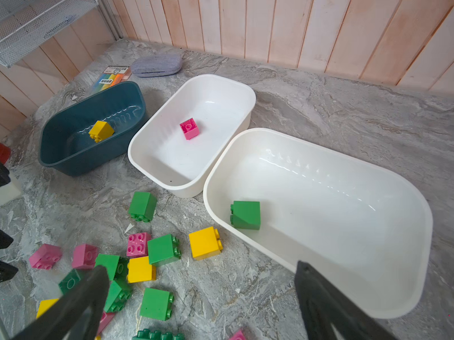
Scanning the image from right to left, would you reach the green lego located at (x=163, y=252) before or after the gripper?
After
One statement says the green brick located at (x=144, y=201) is right of the image centre; another says it is left. Which should be rejected, the second or the first?
The first
If the wrist turned the camera away from the green brick located at (x=144, y=201), would it be turning right or left?
Right
